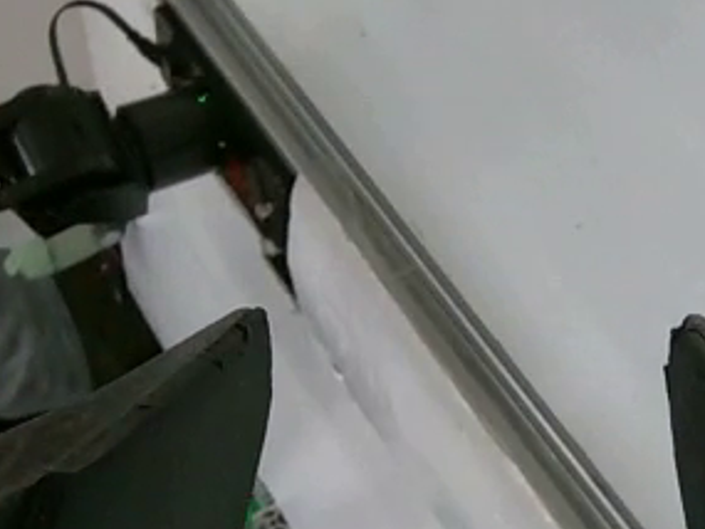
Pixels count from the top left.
(1) Please compare the spot at (x=476, y=67) and the spot at (x=542, y=488) and say which is nearer to the camera.
Solution: The spot at (x=476, y=67)
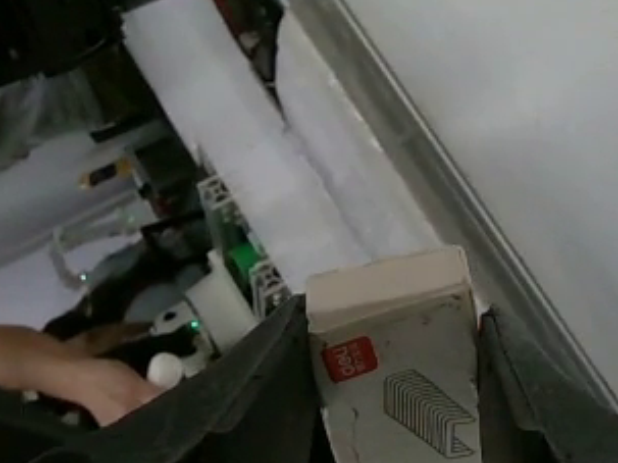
(2) Please compare the spot at (x=408, y=223) and the spot at (x=586, y=408) and say which is nearer to the camera.
Solution: The spot at (x=586, y=408)
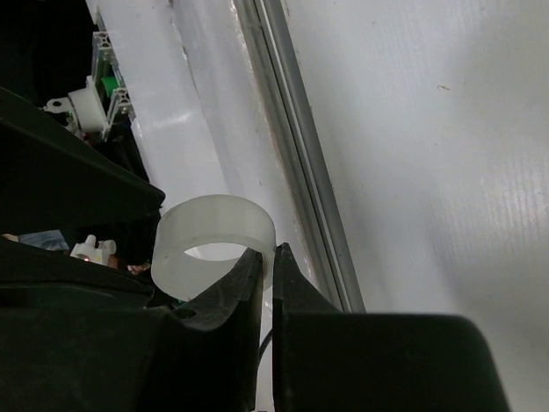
(3) Please compare the spot at (x=507, y=56) and the spot at (x=444, y=113) and say which is nearer to the camera.
Solution: The spot at (x=507, y=56)
